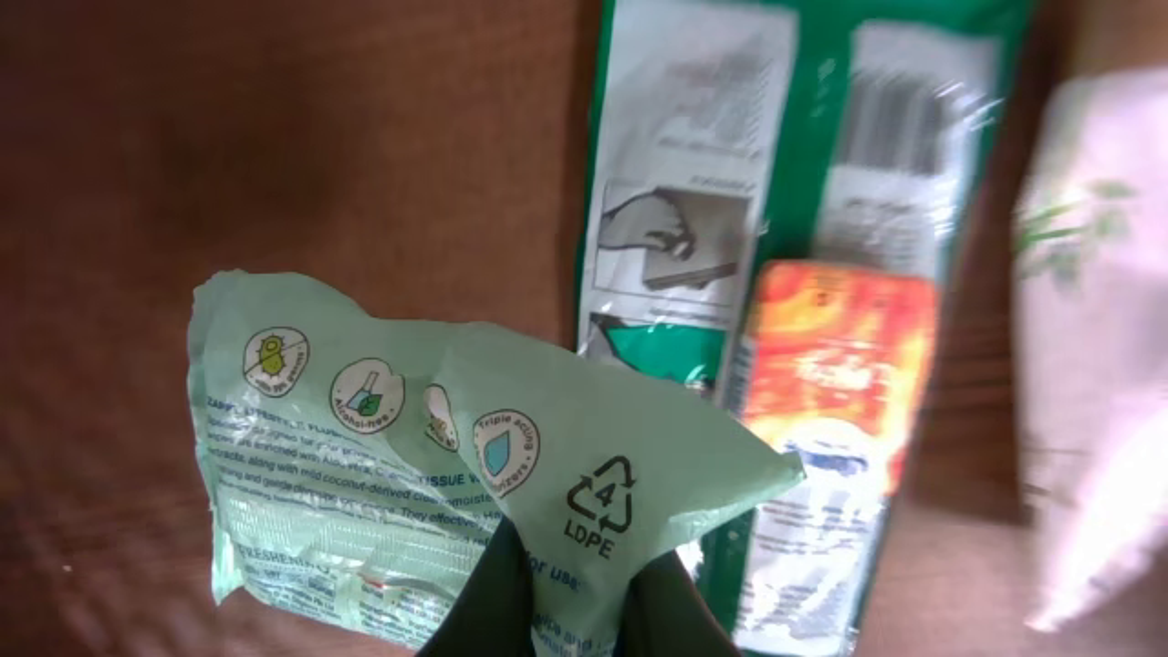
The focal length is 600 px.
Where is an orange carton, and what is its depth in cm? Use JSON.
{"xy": [842, 327], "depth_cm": 19.1}
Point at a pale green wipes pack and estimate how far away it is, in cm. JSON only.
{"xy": [387, 429], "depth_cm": 9.9}
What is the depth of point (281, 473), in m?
0.10
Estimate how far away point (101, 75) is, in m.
0.24
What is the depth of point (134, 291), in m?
0.25
